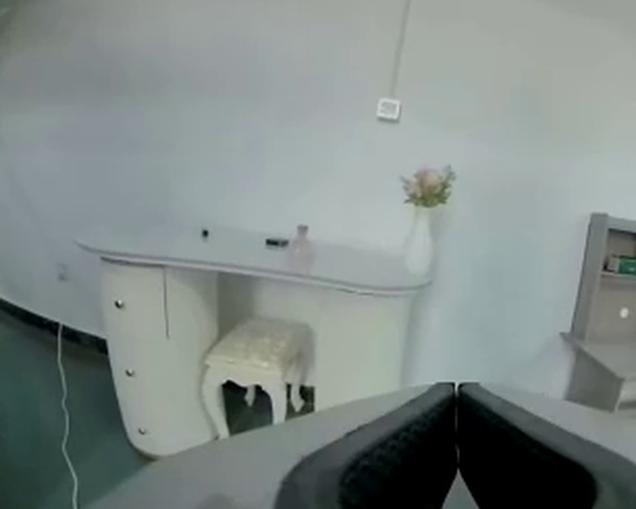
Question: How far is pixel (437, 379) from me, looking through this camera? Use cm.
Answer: 130.1cm

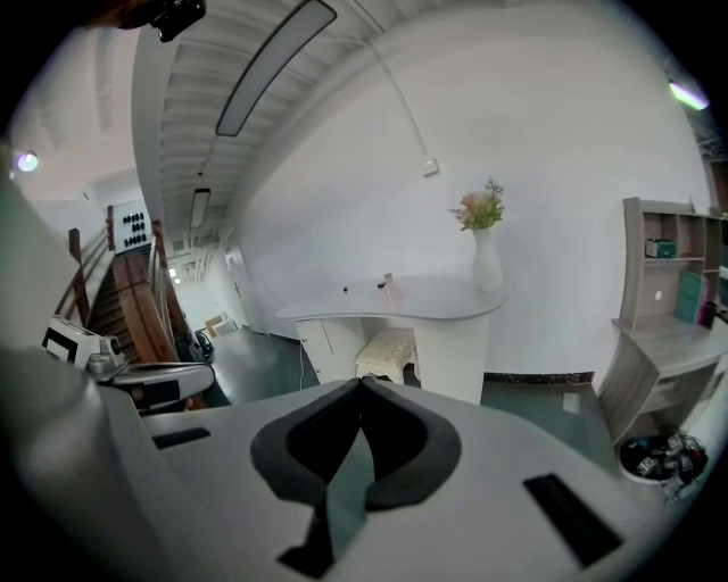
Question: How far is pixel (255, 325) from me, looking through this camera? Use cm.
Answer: 317.4cm

